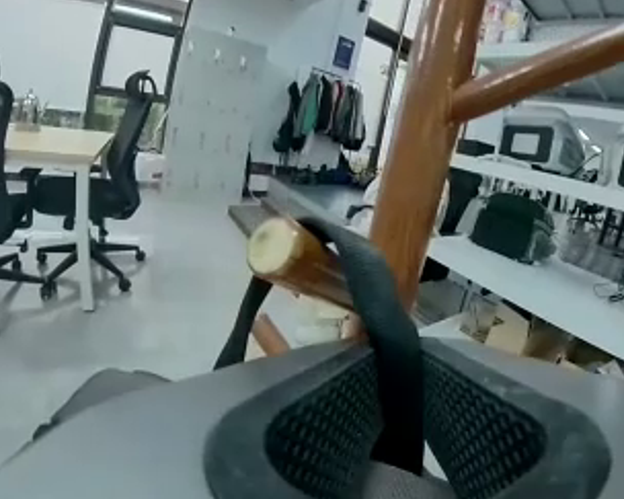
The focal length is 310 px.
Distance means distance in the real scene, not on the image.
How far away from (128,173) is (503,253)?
5.771ft

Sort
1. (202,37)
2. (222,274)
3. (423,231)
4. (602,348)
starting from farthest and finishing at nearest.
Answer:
(202,37)
(222,274)
(602,348)
(423,231)

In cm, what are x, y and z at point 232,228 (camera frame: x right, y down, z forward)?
(-66.8, -16.3, 267.0)

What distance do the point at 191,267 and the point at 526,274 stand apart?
176.5 cm

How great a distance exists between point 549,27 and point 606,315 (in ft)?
4.287

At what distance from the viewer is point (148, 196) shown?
116.97 inches

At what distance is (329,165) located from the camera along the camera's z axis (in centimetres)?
396.4

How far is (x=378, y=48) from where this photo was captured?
3920 mm

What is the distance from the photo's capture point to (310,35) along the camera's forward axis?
3321mm

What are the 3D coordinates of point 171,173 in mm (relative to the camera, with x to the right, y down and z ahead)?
(-1437, -715, 3059)

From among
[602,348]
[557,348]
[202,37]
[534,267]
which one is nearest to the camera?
[602,348]

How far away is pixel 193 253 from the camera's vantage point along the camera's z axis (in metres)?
2.098

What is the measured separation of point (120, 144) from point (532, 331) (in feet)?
6.263

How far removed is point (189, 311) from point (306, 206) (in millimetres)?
1750

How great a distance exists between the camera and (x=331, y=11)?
3267mm

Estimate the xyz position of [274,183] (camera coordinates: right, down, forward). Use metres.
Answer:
(-0.468, -0.772, 3.700)

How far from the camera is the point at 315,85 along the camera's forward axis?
3273 mm

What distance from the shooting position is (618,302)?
2.238 feet

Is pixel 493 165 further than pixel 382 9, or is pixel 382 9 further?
pixel 382 9

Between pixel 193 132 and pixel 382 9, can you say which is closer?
pixel 193 132

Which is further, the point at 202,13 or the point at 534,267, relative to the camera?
the point at 202,13

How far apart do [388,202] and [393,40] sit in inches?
200.00

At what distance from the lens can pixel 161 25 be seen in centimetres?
283.8
